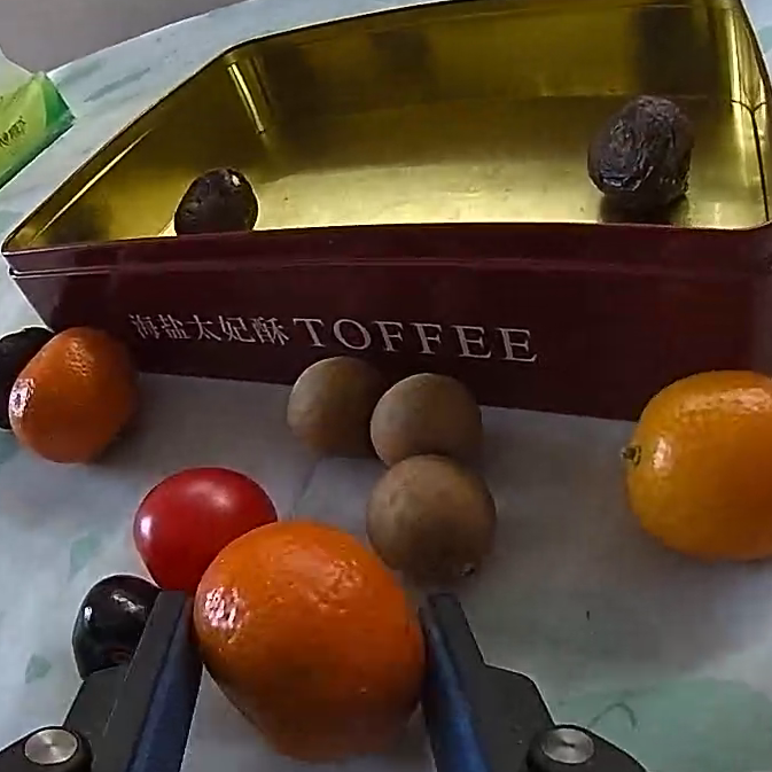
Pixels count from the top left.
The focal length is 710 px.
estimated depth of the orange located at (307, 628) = 10 cm.
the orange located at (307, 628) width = 4 cm.
